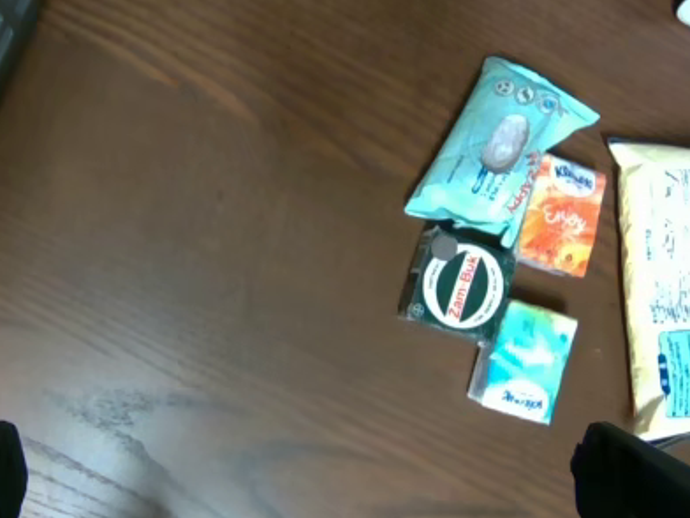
| the small orange packet at [565, 201] actual length | 72 mm |
| the small orange packet at [565, 201] real width | 49 mm |
| sensor-to-small orange packet at [565, 201] distance | 380 mm |
